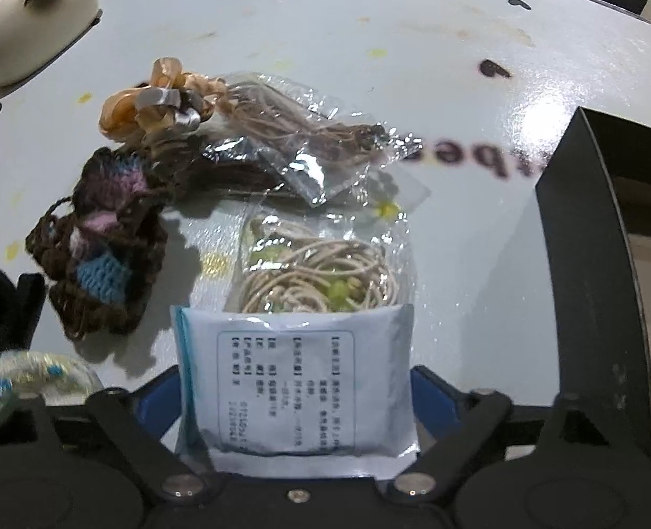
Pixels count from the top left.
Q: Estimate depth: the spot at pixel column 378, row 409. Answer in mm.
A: 121 millimeters
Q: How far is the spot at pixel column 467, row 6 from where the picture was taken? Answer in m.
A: 0.325 meters
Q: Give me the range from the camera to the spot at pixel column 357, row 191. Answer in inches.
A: 8.7 inches
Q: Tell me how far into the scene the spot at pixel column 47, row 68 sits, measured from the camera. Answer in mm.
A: 324 millimeters
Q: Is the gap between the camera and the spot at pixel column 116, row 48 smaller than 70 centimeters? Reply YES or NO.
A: YES
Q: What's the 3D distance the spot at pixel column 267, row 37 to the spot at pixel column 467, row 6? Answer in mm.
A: 210 millimeters
